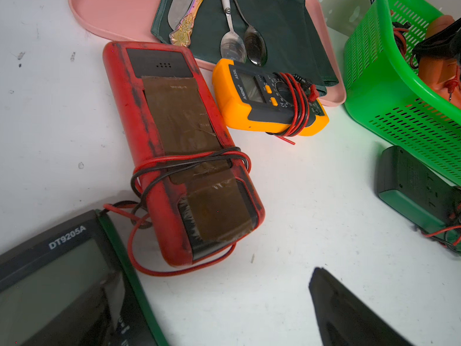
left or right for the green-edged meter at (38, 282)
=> left
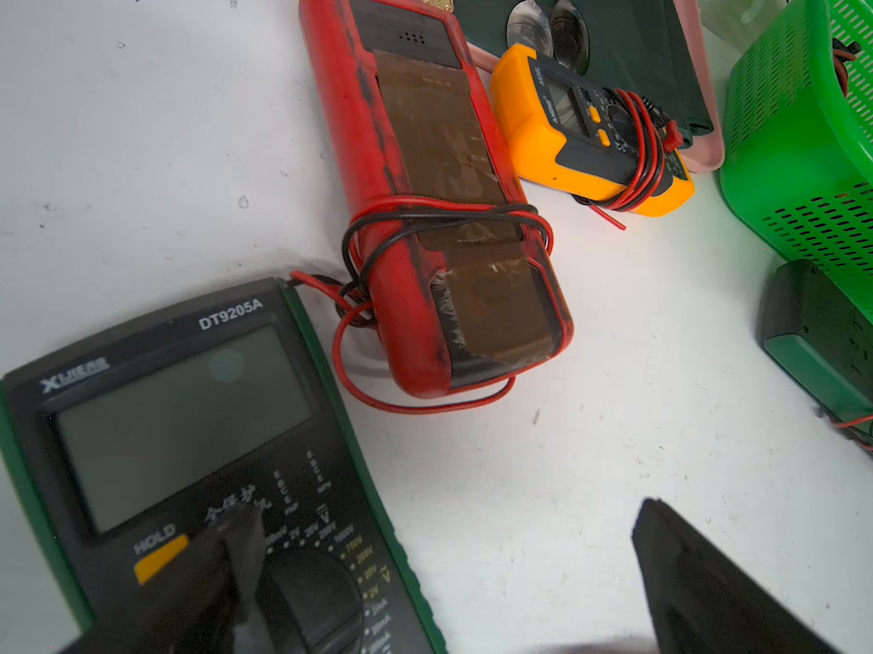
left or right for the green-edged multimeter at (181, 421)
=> left
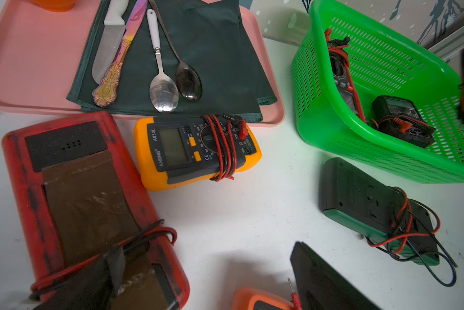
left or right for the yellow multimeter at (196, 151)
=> left
